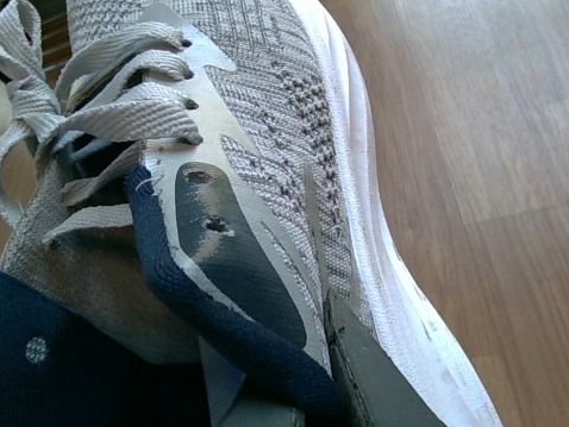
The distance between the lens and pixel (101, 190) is 10.2 cm.
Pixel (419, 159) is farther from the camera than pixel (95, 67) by 49.1 cm.
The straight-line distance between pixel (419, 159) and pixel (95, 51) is 54.2 cm.
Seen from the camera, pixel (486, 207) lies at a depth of 56.5 cm.
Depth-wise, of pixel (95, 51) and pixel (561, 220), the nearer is pixel (95, 51).
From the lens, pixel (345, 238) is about 12.5 cm away.
